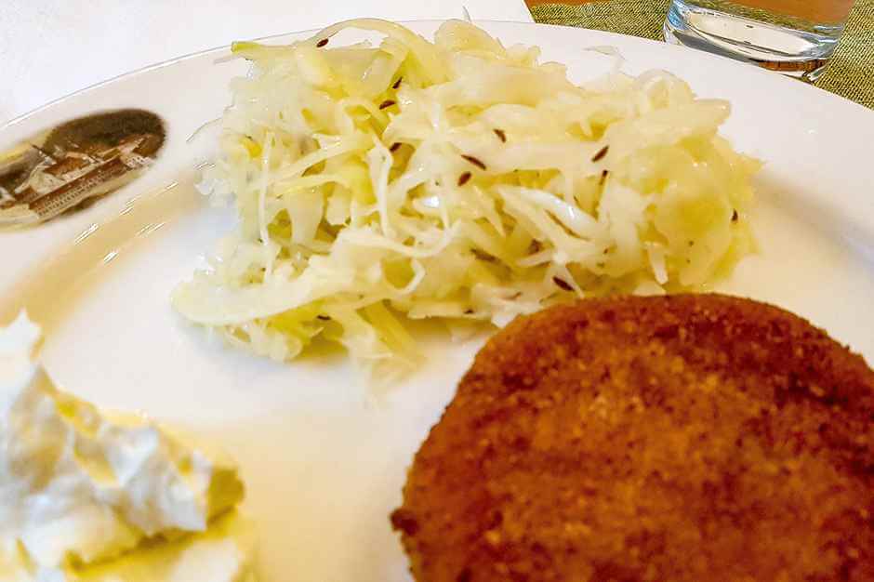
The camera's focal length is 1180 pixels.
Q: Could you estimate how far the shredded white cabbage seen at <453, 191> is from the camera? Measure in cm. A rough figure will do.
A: Maybe 26 cm.
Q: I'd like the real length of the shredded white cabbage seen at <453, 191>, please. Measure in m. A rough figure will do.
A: That's around 0.12 m.
